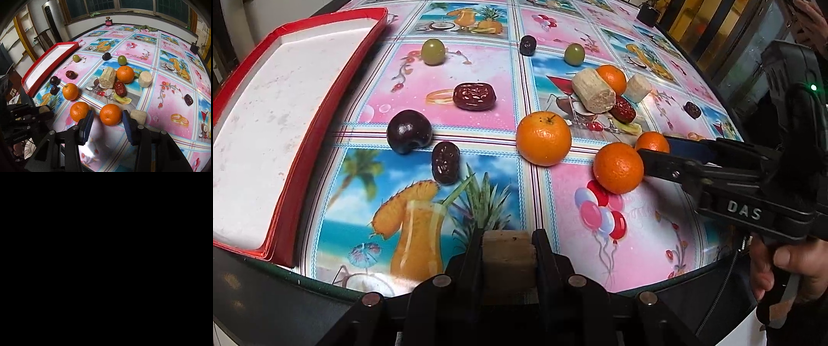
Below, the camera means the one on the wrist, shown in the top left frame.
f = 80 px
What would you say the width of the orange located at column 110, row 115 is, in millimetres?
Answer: Somewhere near 32 millimetres.
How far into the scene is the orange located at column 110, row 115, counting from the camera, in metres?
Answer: The camera is 0.108 metres from the orange located at column 110, row 115.
